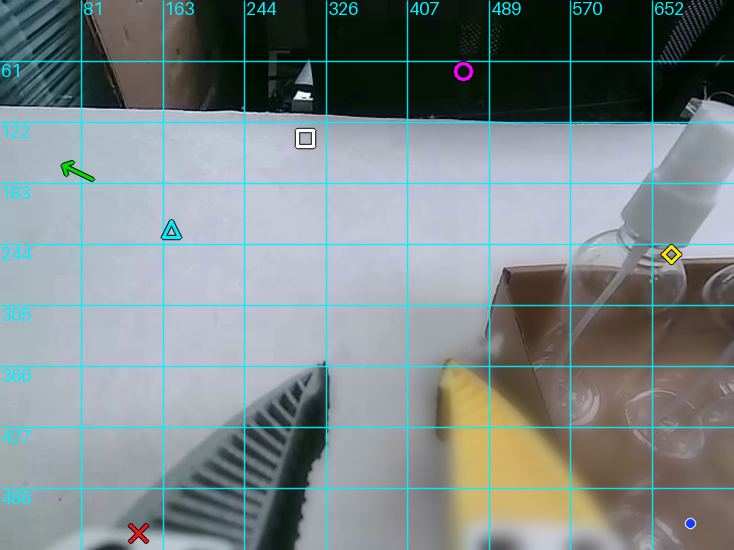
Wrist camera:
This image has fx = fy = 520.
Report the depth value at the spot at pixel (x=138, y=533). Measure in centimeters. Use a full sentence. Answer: The spot at pixel (x=138, y=533) lies at roughly 7.4 cm from the camera.
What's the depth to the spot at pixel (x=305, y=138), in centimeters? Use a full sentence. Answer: The estimated depth of the spot at pixel (x=305, y=138) from the camera is 41.7 cm.
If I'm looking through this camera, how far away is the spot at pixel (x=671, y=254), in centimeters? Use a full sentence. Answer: The spot at pixel (x=671, y=254) sits 17.8 cm from the camera.
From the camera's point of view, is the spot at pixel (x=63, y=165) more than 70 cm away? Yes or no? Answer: no
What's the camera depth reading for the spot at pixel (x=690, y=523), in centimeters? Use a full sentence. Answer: The spot at pixel (x=690, y=523) is at a depth of 21.5 cm.
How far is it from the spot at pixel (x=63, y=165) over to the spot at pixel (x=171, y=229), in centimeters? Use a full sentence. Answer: The straight-line distance between the spot at pixel (x=63, y=165) and the spot at pixel (x=171, y=229) is 12.2 cm.
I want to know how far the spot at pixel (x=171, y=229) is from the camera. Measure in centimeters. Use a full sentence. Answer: The image puts the spot at pixel (x=171, y=229) at a depth of 33.8 cm.
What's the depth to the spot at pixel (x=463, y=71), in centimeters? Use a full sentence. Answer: The depth of the spot at pixel (x=463, y=71) is 56.0 cm.
